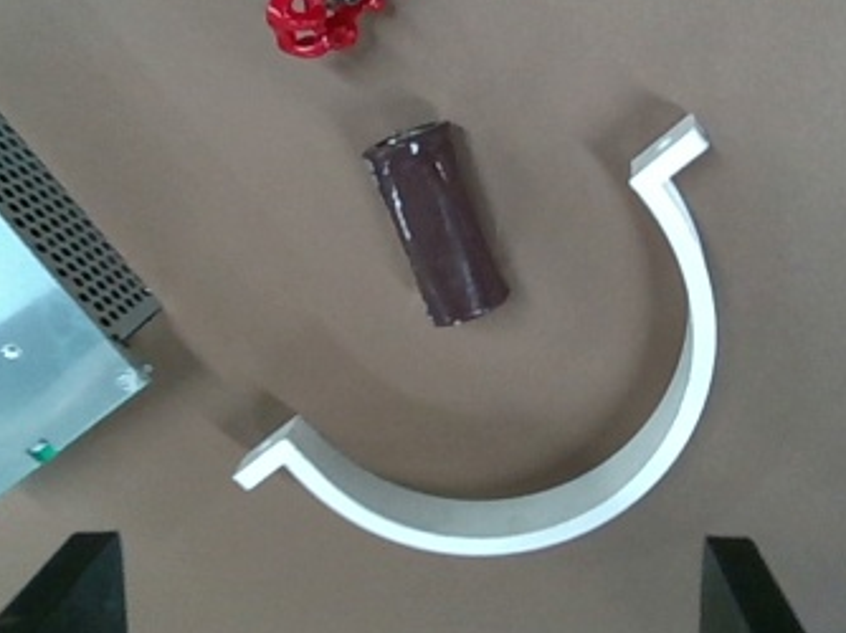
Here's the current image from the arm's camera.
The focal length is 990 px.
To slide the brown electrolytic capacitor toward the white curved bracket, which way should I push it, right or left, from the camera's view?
right
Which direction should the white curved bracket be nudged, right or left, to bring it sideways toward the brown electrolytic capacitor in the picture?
left
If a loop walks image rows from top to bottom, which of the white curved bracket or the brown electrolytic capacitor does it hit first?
the brown electrolytic capacitor
